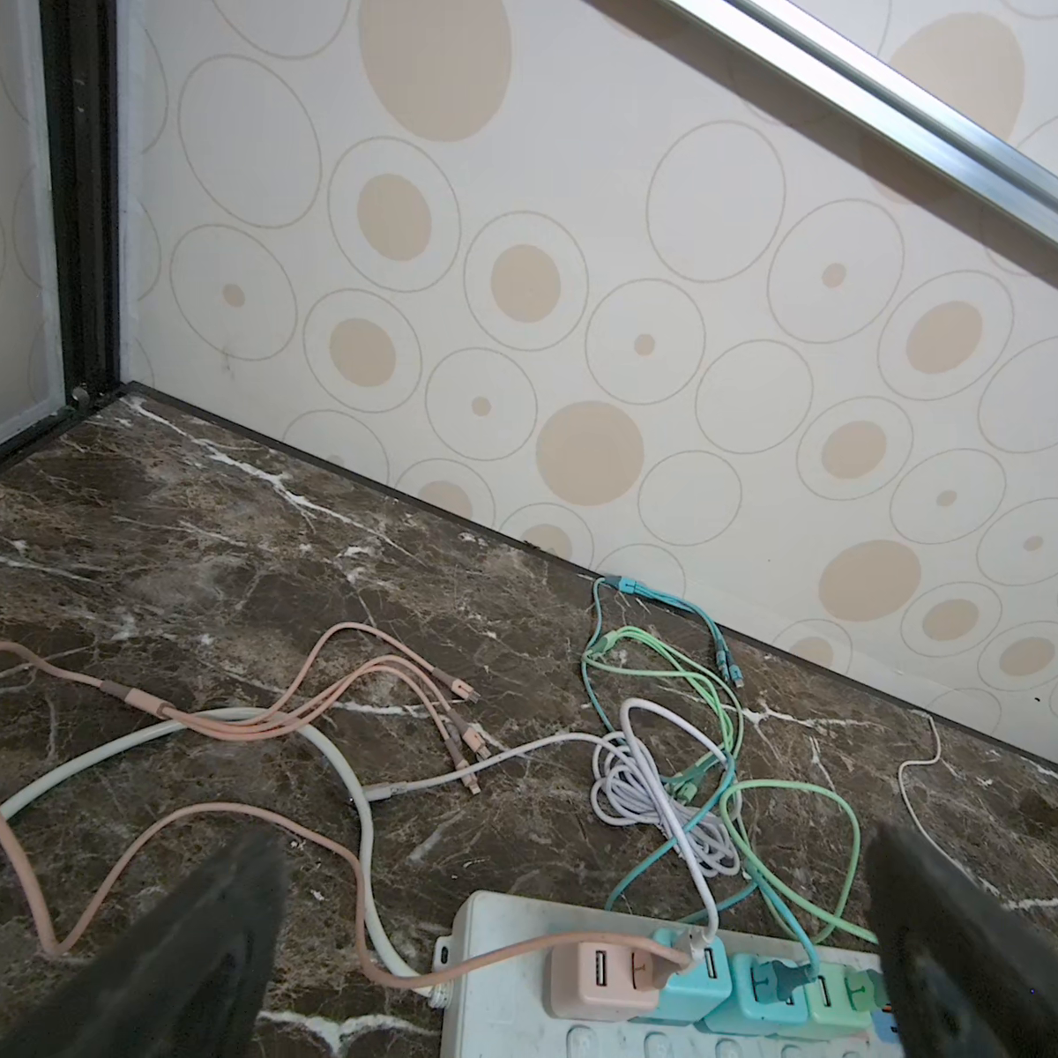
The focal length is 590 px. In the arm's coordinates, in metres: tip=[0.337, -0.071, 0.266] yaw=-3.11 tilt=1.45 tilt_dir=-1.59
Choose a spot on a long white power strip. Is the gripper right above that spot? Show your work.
Long white power strip: pixel (502, 1023)
Spot straight below the gripper: below the picture
Error right in the picture ≈ 0.072 m
Error up in the picture ≈ 0.057 m
Picture right, in the arm's axes = (cos(yaw), sin(yaw)) = (cos(-3.11), sin(-3.11)) = (-1.000, -0.032)
Picture up, in the arm's axes = (-sin(yaw), cos(yaw)) = (0.032, -1.000)
Move = error right * picture right + error up * picture up = 0.072 * (-1.000, -0.032) + 0.057 * (0.032, -1.000) = (-0.070, -0.059) m
Target = tip + move = (0.337, -0.071) + (-0.070, -0.059) = (0.267, -0.130) m
Length of the move = sqrt((-0.070)^2 + (-0.059)^2) = 0.092 m
Lined up (within 0.02 m)? 0.092 >= 0.02, so no
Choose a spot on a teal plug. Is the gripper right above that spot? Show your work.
Teal plug: pixel (701, 986)
Spot straight below the gripper: below the picture
Error right in the picture ≈ 0.153 m
Error up in the picture ≈ 0.067 m
Picture right, in the arm's axes = (cos(yaw), sin(yaw)) = (cos(-3.11), sin(-3.11)) = (-1.000, -0.032)
Picture up, in the arm's axes = (-sin(yaw), cos(yaw)) = (0.032, -1.000)
Move = error right * picture right + error up * picture up = 0.153 * (-1.000, -0.032) + 0.067 * (0.032, -1.000) = (-0.151, -0.072) m
Target = tip + move = (0.337, -0.071) + (-0.151, -0.072) = (0.186, -0.143) m
Length of the move = sqrt((-0.151)^2 + (-0.072)^2) = 0.167 m
Lined up (within 0.02 m)? 0.167 >= 0.02, so no
